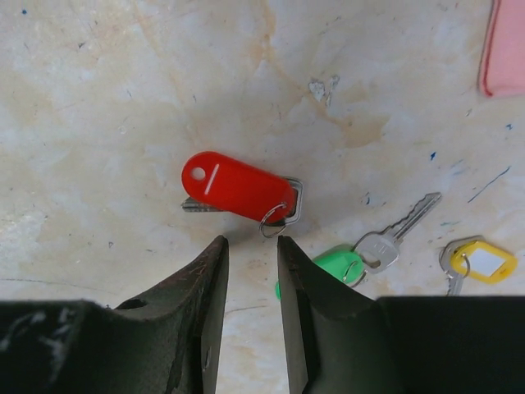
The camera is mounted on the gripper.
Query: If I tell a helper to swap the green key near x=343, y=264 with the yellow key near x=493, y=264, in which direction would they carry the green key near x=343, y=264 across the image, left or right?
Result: right
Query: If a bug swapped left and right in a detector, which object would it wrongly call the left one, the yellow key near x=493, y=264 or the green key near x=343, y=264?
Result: the yellow key
